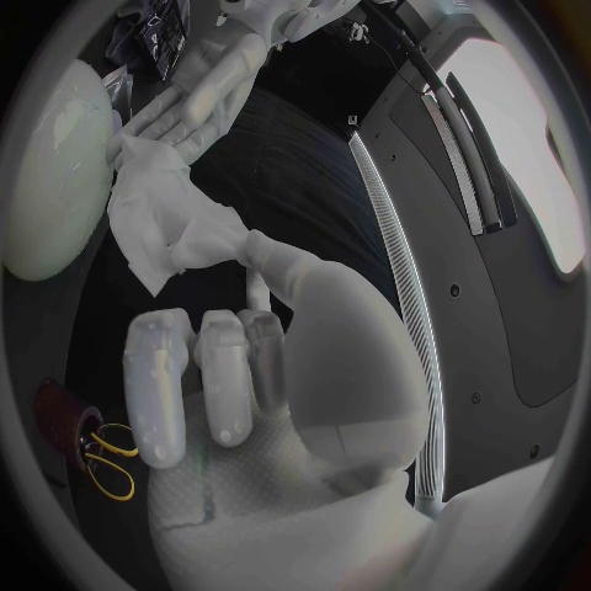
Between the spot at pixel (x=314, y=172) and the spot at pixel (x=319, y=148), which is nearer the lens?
the spot at pixel (x=314, y=172)
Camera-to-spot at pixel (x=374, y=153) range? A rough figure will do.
169cm
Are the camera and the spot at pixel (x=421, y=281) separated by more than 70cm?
yep
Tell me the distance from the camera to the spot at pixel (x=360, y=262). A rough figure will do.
116cm
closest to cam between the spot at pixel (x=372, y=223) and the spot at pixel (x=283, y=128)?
the spot at pixel (x=283, y=128)
